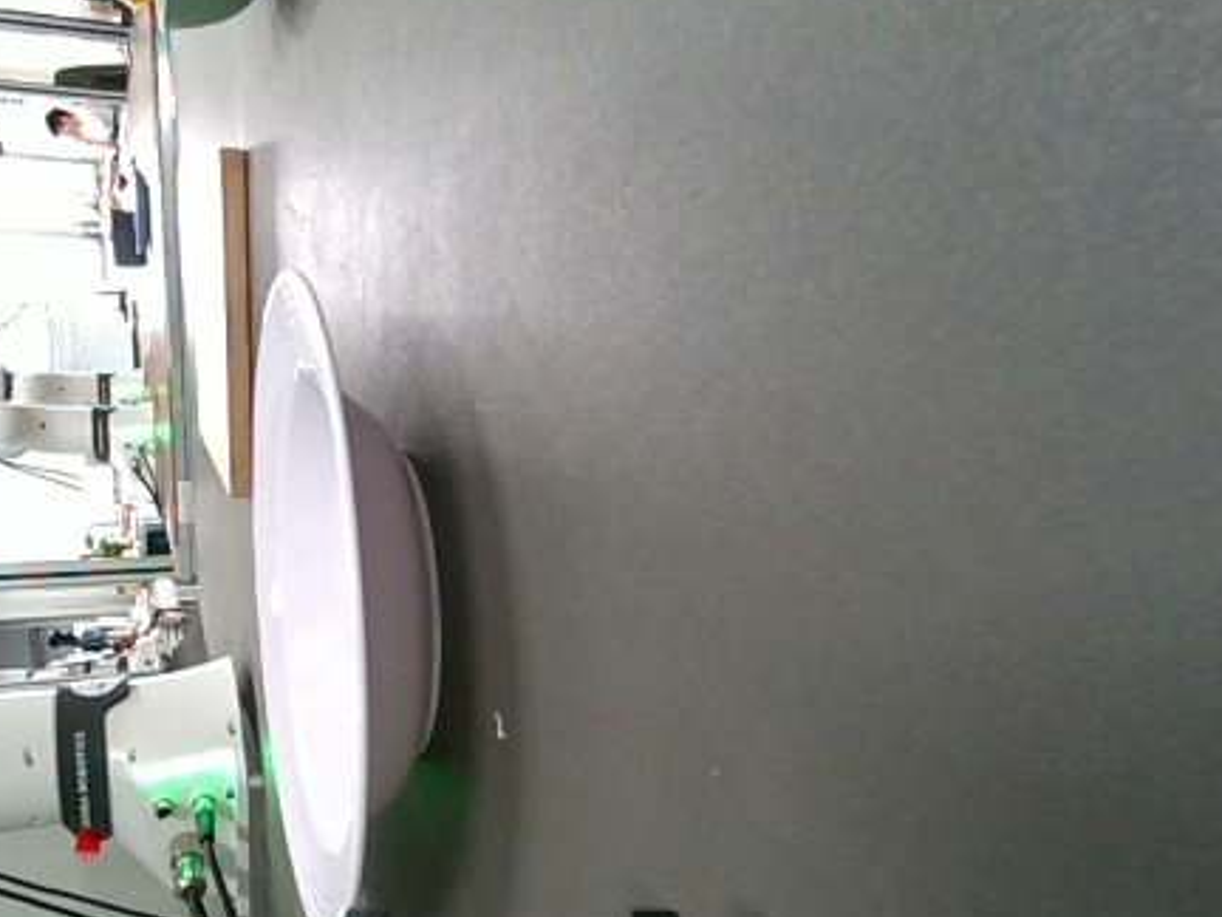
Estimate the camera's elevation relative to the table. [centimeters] About 8.9 cm.
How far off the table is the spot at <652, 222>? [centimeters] About 0.0 cm.
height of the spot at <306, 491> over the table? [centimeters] About 2.0 cm.
